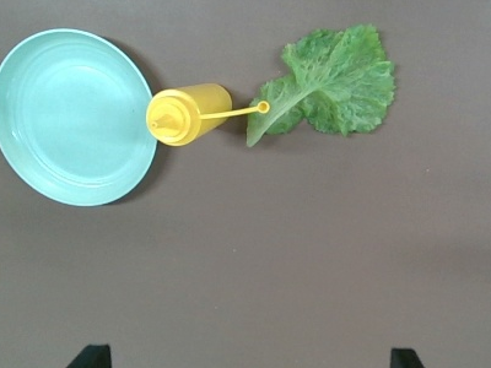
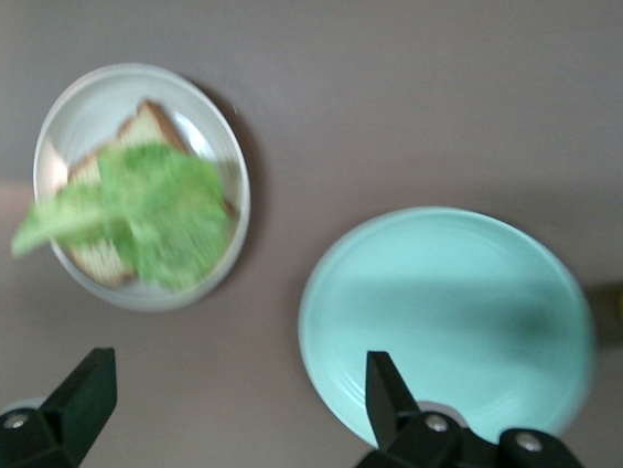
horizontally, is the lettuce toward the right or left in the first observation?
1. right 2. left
1.

